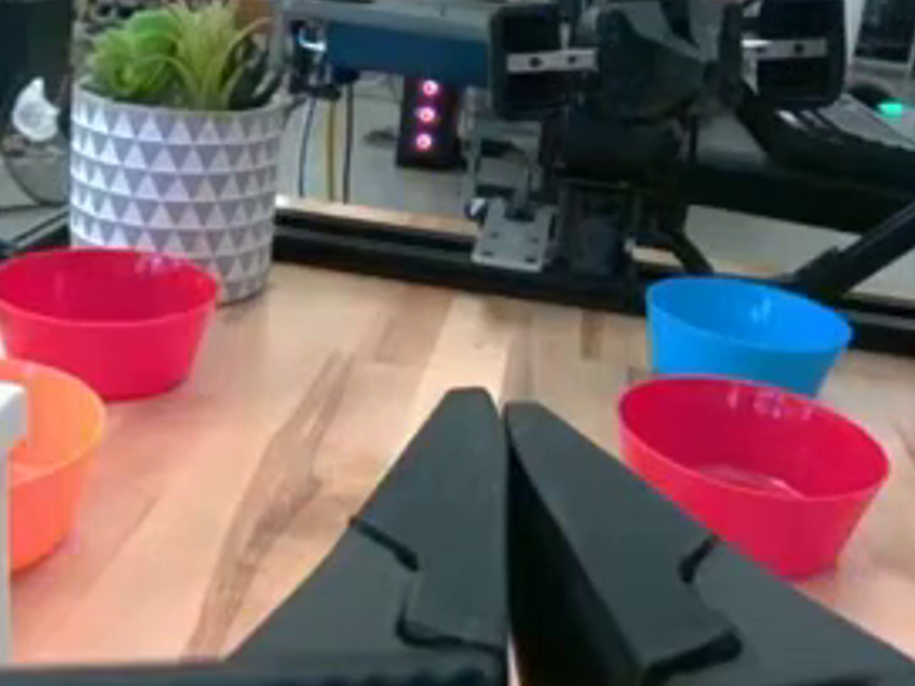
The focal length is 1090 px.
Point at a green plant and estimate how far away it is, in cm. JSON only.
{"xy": [183, 62], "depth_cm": 76.7}
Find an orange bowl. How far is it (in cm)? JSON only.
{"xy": [62, 411], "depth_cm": 52.0}
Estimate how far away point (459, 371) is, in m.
0.717
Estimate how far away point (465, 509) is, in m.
0.079
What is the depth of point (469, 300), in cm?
84.1
